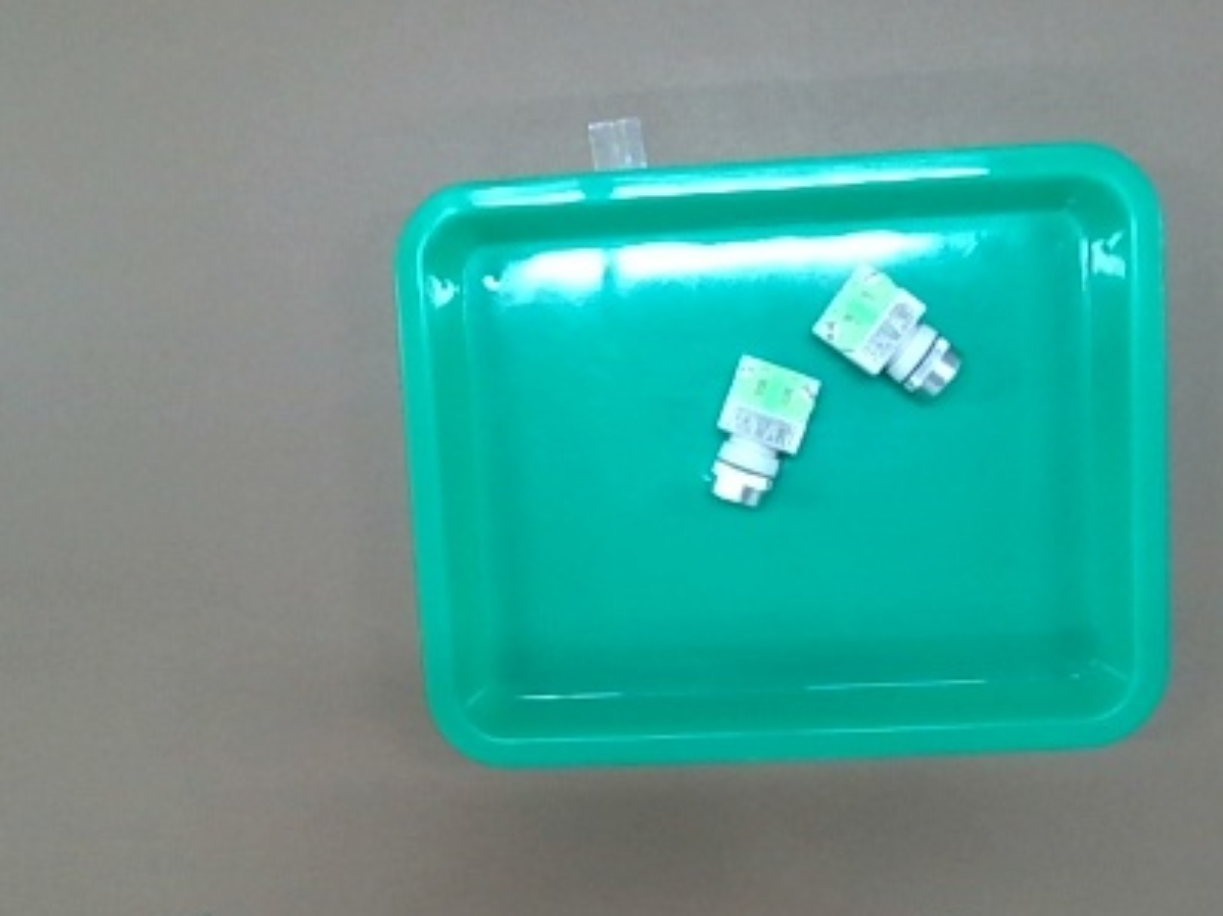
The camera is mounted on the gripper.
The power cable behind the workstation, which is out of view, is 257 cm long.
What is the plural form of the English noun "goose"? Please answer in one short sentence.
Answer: The plural form of "goose" is "geese".
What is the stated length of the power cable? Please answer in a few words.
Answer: 257 cm
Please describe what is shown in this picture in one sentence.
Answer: Two small white components with green labels and metallic ends lie in a glossy green tray on a plain greyish-brown surface.
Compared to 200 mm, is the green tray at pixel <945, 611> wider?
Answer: Yes.
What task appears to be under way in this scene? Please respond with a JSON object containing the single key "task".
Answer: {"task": "picking up or placing small components in a tray"}
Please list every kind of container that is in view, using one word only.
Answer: Tray
